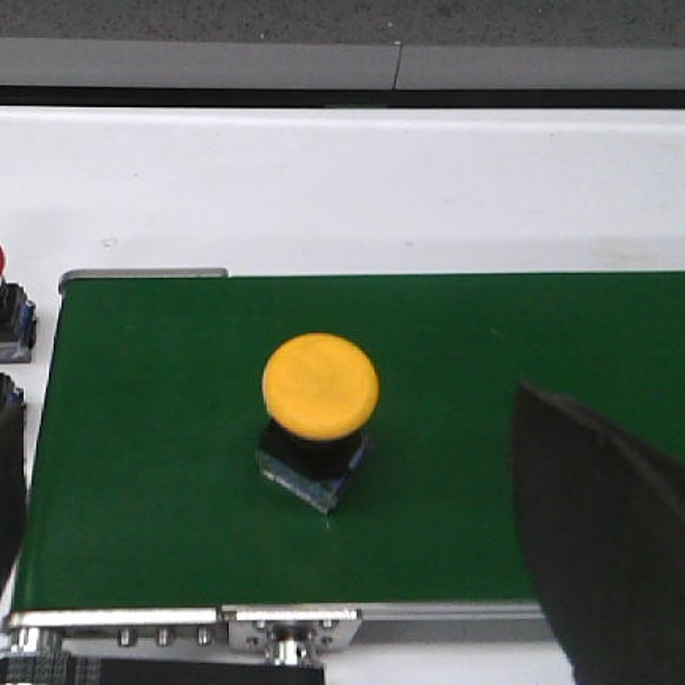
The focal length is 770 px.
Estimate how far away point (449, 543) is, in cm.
29.5
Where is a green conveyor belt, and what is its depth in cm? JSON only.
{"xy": [157, 512], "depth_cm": 30.2}
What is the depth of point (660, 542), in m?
0.079
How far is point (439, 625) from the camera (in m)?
0.340
